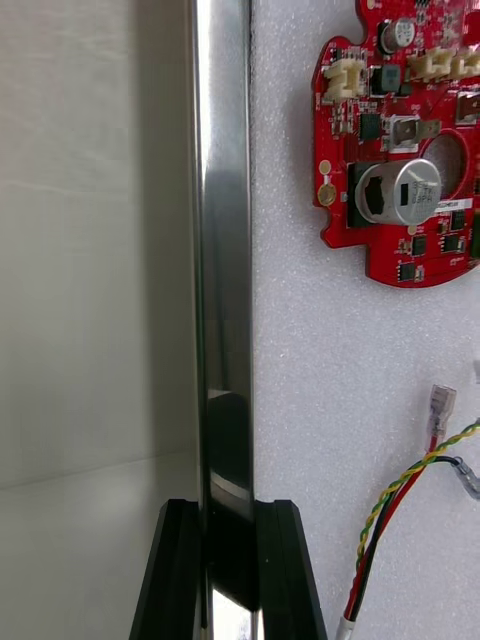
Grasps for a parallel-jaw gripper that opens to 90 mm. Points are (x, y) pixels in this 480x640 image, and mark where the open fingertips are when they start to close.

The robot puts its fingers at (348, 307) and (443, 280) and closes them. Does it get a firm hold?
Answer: No

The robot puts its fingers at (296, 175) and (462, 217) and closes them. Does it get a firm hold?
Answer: Yes

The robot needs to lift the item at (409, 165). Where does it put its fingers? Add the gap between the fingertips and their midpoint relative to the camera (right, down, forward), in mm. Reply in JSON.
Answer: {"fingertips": [[351, 270], [426, 120]], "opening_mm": 53, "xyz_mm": [50, -40, 125]}

